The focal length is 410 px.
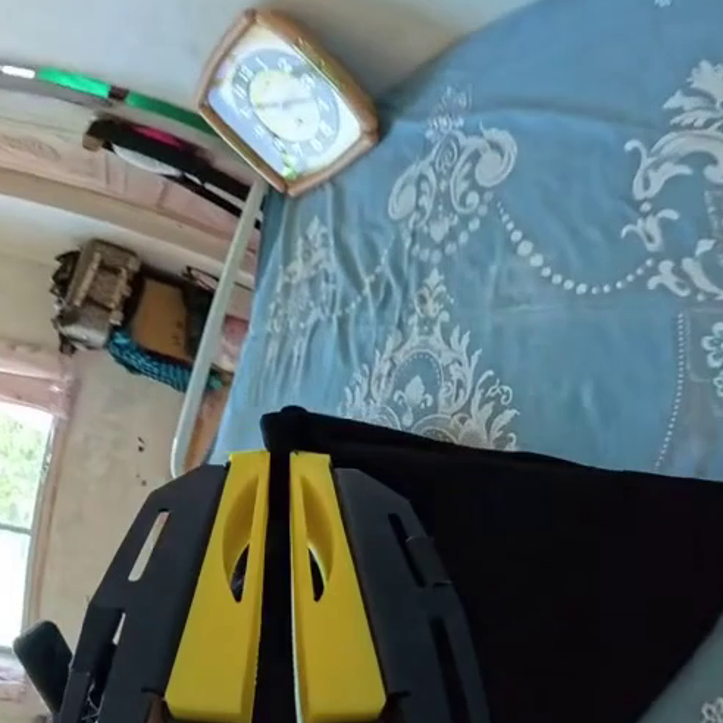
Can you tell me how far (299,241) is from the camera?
3.907 feet

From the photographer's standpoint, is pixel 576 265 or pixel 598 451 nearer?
pixel 598 451

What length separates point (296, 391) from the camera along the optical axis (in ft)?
3.018

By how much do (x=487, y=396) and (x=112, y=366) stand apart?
3647 millimetres

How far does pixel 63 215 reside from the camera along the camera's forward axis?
2.083 m

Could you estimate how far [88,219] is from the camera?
2.146m

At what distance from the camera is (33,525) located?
2.805 m

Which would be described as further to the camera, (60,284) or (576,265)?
(60,284)

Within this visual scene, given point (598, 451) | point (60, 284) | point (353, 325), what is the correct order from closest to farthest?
point (598, 451)
point (353, 325)
point (60, 284)

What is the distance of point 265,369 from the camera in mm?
1093

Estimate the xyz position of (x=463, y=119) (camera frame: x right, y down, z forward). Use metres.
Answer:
(0.208, -0.466, 0.740)

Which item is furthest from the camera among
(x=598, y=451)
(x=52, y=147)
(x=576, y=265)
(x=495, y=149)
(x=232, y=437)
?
(x=52, y=147)

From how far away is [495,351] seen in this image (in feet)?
1.767

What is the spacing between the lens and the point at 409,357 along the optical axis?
2.193 feet

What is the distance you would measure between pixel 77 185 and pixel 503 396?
2.558 metres

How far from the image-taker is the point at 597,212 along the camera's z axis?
1.566ft

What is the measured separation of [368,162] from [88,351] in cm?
321.7

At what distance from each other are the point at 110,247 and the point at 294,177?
6.185 feet

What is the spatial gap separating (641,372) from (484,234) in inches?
12.87

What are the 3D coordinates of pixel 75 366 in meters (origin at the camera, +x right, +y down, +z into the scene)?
(-2.488, -0.072, 3.090)

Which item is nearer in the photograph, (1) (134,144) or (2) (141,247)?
(1) (134,144)

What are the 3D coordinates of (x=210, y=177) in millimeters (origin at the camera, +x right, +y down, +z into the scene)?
(-504, -689, 1384)

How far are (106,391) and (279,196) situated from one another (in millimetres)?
2877
